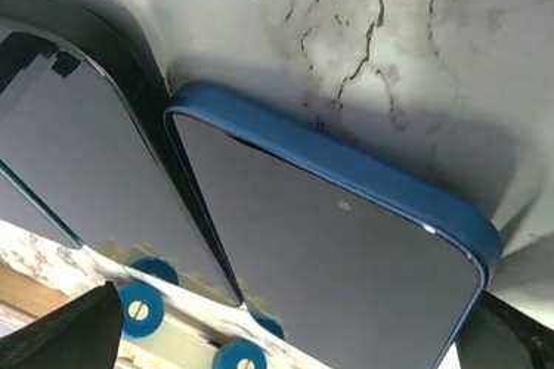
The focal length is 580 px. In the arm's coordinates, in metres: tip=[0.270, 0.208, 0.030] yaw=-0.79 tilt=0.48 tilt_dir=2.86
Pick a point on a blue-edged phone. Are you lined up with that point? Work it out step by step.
Blue-edged phone: pixel (371, 261)
Spot straight below the gripper: (300, 269)
Gap right in the picture ≈ 0.018 m
Gap up in the picture ≈ 0.023 m
Picture right, in the arm's axes = (cos(yaw), sin(yaw)) = (cos(-0.79), sin(-0.79)) = (0.704, -0.710)
Picture up, in the arm's axes = (-sin(yaw), cos(yaw)) = (0.710, 0.704)
Move = gap right * picture right + gap up * picture up = 0.018 * (0.704, -0.710) + 0.023 * (0.710, 0.704) = (0.029, 0.003) m
New position = tip + move = (0.270, 0.208) + (0.029, 0.003) = (0.299, 0.211) m
Length of the move = sqrt(0.029^2 + 0.003^2) = 0.029 m
Lined up (within 0.02 m)? 0.029 >= 0.02, so no
